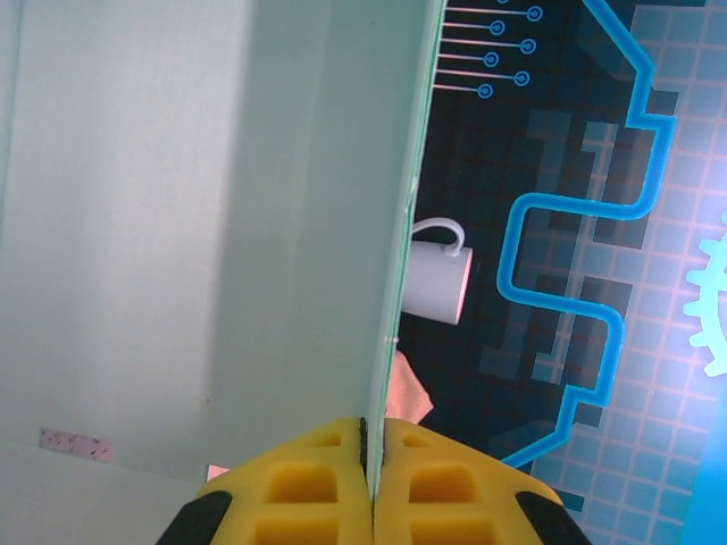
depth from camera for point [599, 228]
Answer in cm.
About 51.2 centimetres.
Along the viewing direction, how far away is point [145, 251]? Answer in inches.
About 6.0 inches.
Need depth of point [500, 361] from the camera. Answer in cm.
About 54.9 centimetres.
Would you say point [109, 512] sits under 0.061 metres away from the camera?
No.
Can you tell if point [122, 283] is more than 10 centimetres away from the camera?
Yes.
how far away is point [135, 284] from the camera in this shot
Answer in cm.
About 15.3 centimetres.
